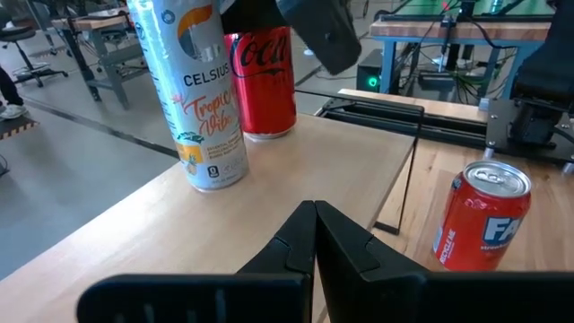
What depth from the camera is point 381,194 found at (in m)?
0.23

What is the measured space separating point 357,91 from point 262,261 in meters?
0.77

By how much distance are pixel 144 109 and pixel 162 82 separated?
317.1 cm

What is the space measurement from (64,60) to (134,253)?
18.236 feet

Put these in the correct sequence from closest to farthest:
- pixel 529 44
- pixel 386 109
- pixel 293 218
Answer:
pixel 293 218
pixel 386 109
pixel 529 44

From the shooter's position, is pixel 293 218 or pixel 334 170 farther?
pixel 334 170

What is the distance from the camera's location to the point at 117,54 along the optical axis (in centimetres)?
288.7

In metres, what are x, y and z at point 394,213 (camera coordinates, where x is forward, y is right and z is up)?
(0.412, 0.149, -0.069)

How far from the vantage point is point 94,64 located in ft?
10.96

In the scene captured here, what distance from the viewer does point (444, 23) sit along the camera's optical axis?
4.319ft

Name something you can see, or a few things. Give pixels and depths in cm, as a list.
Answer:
- red Coca-Cola can (265, 81): 27.7 cm

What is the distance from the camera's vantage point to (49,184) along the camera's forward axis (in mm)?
2048

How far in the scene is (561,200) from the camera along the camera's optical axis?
0.40m

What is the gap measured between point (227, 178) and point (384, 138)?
0.539 ft

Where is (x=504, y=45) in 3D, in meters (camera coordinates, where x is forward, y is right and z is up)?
(1.250, 0.938, 0.518)

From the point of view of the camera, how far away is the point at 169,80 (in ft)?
0.63

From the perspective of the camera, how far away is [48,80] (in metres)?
4.06

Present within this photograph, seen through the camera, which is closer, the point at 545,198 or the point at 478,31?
the point at 545,198
